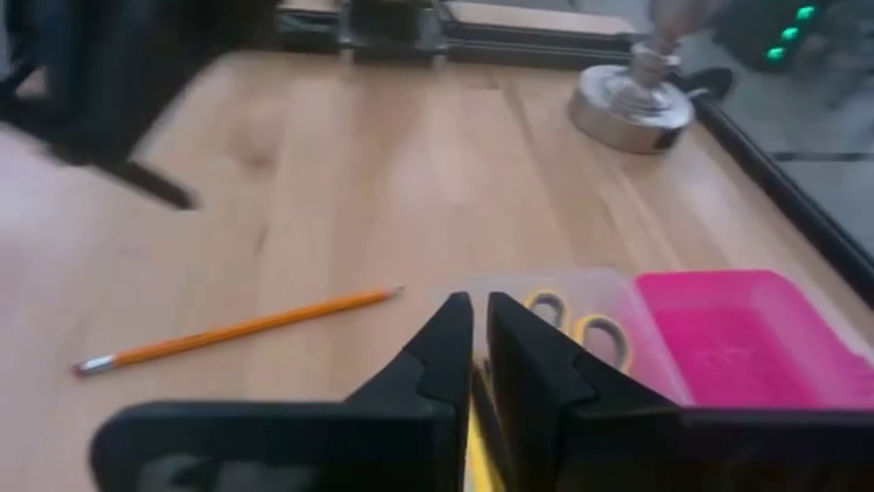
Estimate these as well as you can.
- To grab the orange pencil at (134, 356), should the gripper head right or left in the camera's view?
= left
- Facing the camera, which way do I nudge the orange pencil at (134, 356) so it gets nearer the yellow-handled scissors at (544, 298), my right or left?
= left
